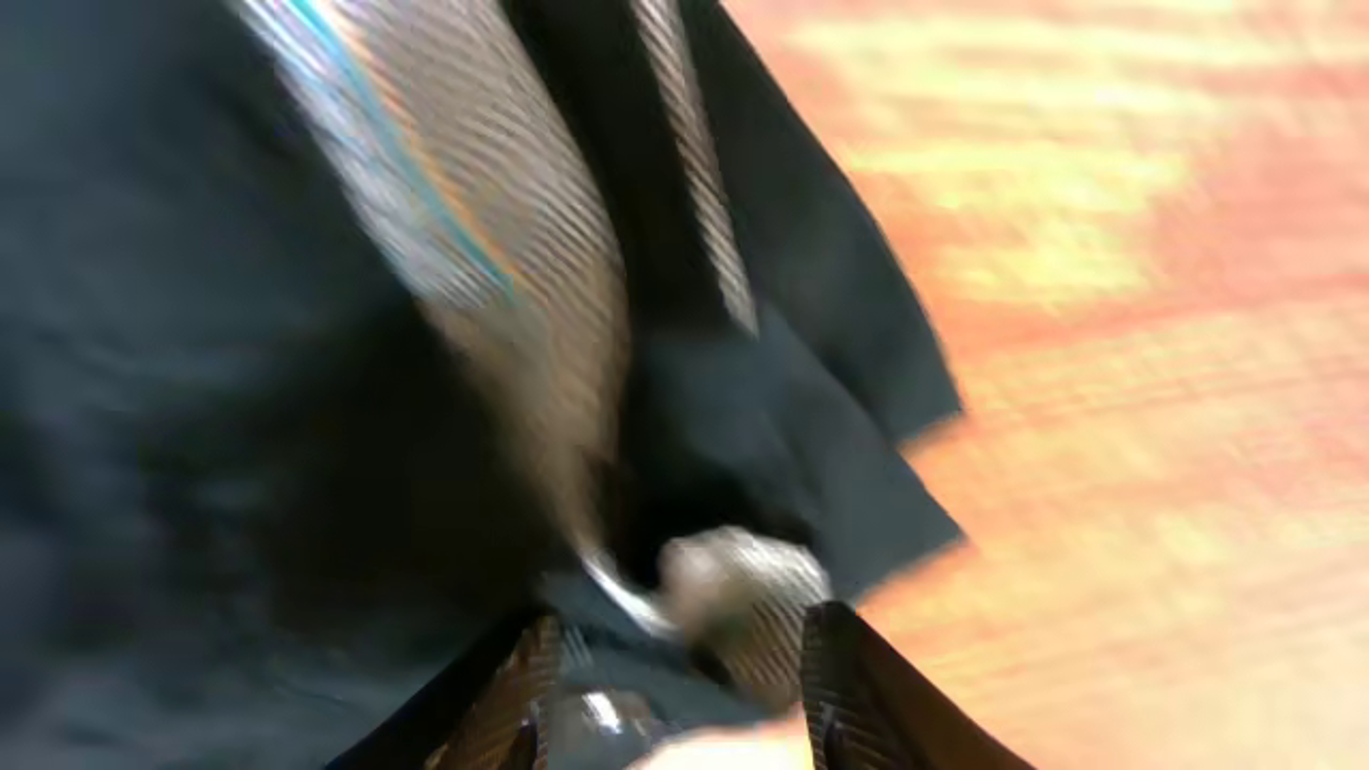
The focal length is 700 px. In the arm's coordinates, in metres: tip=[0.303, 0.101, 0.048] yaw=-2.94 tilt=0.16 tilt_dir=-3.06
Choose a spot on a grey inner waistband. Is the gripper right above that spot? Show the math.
Grey inner waistband: pixel (493, 255)
Where the gripper would land: (638, 442)
Offset right in the image ≈ -0.025 m
Offset up in the image ≈ 0.040 m
Image right, in the arm's axes = (cos(yaw), sin(yaw)) = (cos(-2.94), sin(-2.94)) = (-0.980, -0.200)
Image up, in the arm's axes = (-sin(yaw), cos(yaw)) = (0.200, -0.980)
Move = offset right × image right + offset up × image up = -0.025 × (-0.980, -0.200) + 0.040 × (0.200, -0.980) = (0.033, -0.034) m
Target = tip + move = (0.303, 0.101) + (0.033, -0.034) = (0.336, 0.067) m
Distance to move = √(0.033² + (-0.034)²) = 0.047 m
Lined up (within 0.02 m)? 0.047 ≥ 0.02, so no
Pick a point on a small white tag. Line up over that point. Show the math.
Small white tag: pixel (736, 578)
Where the gripper would land: (638, 442)
Offset right in the image ≈ 0.020 m
Offset up in the image ≈ -0.029 m
Image right, in the arm's axes = (cos(yaw), sin(yaw)) = (cos(-2.94), sin(-2.94)) = (-0.980, -0.200)
Image up, in the arm's axes = (-sin(yaw), cos(yaw)) = (0.200, -0.980)
Move = offset right × image right + offset up × image up = 0.020 × (-0.980, -0.200) + (-0.029) × (0.200, -0.980) = (-0.025, 0.024) m
Target = tip + move = (0.303, 0.101) + (-0.025, 0.024) = (0.278, 0.125) m
Distance to move = √((-0.025)² + 0.024²) = 0.035 m
Lined up already (within 0.02 m)? 0.035 ≥ 0.02, so no
